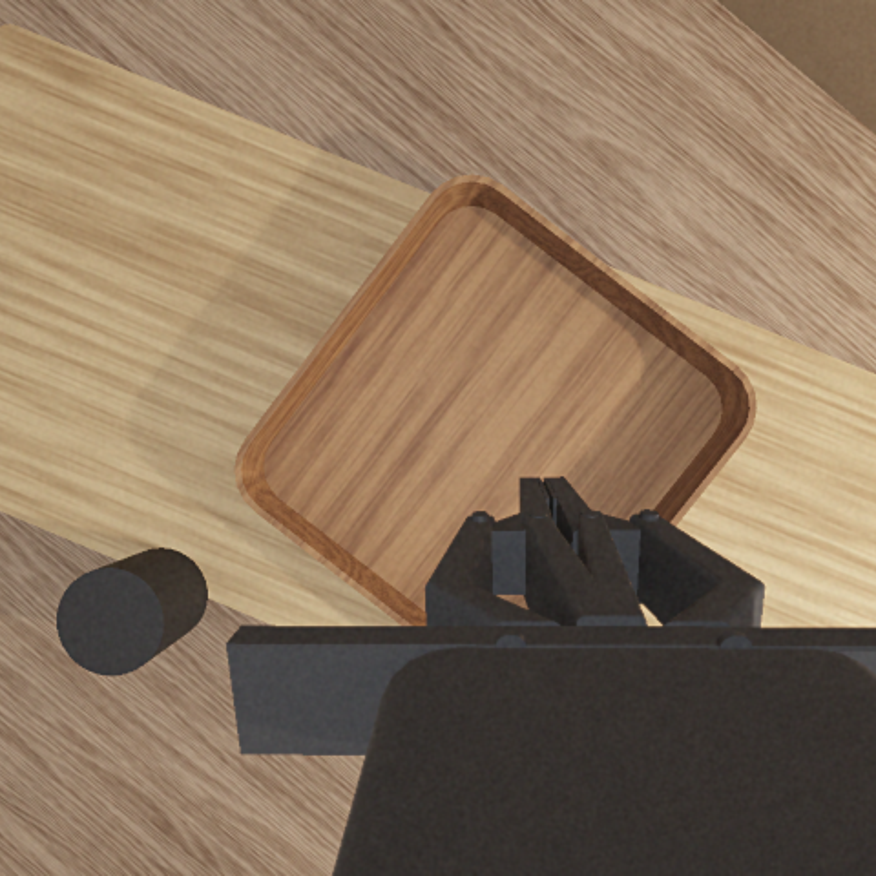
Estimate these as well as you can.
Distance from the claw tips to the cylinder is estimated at 8.7 inches.
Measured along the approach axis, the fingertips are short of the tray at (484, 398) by 4.4 inches.
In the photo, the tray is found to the left of the gripper.
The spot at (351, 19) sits 11.9 inches from the gripper's fingertips.
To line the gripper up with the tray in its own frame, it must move 0.9 inches up.
